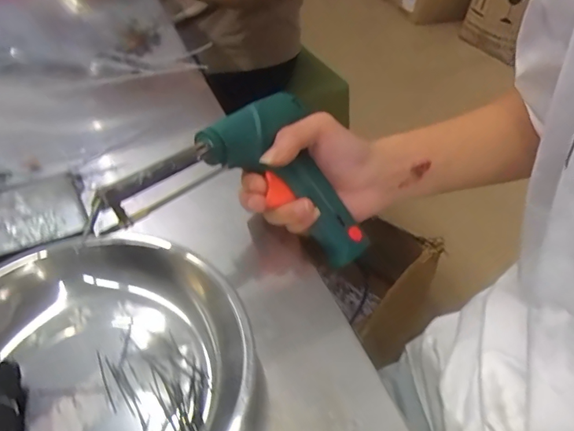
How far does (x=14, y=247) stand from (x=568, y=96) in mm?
396

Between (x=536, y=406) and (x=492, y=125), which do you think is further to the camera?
(x=492, y=125)

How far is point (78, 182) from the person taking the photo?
0.390 meters

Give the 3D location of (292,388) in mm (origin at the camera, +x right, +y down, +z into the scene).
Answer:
(6, 197, 517)

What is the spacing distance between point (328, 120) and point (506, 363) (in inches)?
8.97

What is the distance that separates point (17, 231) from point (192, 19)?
0.655 metres

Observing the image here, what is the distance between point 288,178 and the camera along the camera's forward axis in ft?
1.116

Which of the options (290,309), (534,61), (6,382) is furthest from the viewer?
(290,309)

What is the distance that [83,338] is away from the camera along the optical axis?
29.6 centimetres

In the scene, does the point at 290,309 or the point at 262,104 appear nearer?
the point at 262,104

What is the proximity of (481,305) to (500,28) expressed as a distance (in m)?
1.922

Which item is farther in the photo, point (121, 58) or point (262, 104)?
point (121, 58)

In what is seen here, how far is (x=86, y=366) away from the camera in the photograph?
0.282 m

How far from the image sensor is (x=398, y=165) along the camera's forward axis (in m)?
0.370

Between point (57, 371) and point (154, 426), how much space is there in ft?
0.244

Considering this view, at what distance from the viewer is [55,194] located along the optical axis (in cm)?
37.2

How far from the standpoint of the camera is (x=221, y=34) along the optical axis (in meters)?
0.880

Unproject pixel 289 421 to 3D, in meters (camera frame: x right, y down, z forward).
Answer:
(0.002, 0.231, 0.509)

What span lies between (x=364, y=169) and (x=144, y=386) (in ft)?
0.725

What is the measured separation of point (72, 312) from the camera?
305mm

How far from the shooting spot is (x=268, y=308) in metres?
0.505

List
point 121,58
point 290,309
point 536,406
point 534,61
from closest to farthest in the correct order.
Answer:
point 536,406 → point 534,61 → point 290,309 → point 121,58

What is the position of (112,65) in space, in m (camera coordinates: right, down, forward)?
(-0.215, -0.185, 0.550)
